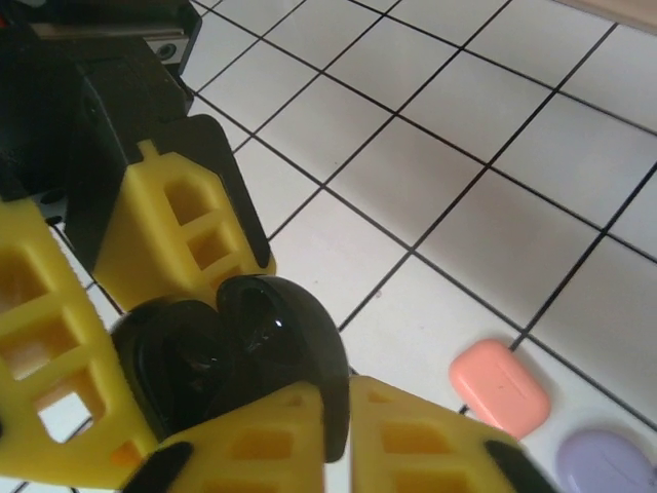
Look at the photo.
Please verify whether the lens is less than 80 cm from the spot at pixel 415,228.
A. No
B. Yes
B
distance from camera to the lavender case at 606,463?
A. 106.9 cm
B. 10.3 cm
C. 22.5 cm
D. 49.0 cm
C
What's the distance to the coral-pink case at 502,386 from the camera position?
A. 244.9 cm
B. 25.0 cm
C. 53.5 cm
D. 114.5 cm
B
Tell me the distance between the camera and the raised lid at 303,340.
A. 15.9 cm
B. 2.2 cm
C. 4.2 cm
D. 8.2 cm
D
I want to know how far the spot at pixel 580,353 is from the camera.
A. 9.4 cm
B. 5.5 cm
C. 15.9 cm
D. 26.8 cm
D
